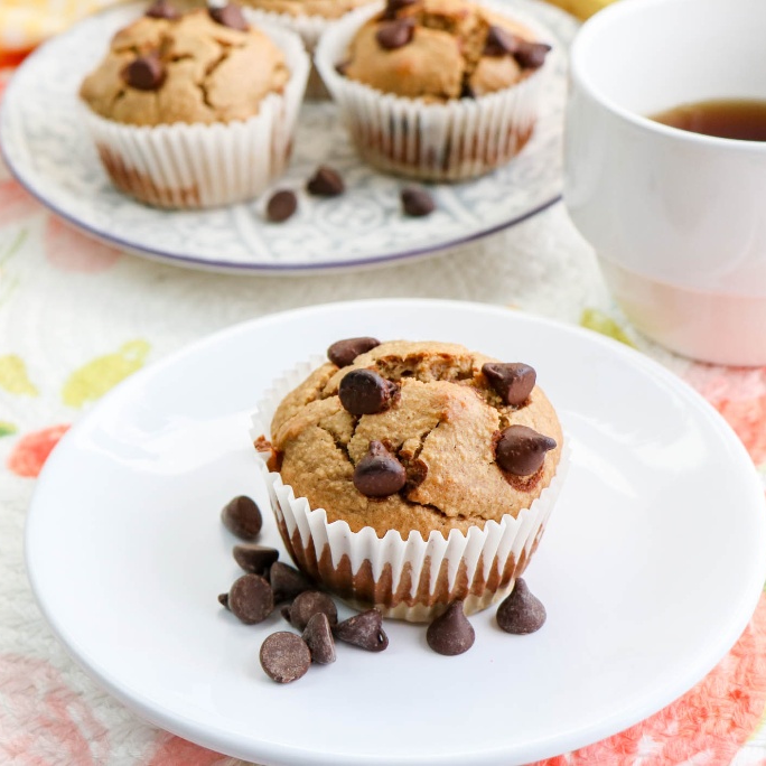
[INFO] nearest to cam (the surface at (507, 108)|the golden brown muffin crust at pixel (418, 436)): the golden brown muffin crust at pixel (418, 436)
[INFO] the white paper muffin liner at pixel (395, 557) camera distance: 15 in
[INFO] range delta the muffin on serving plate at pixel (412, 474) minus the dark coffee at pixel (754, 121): -4 in
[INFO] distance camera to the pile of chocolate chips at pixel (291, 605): 15 in
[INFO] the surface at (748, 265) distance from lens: 17 in
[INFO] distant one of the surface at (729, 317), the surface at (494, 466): the surface at (729, 317)
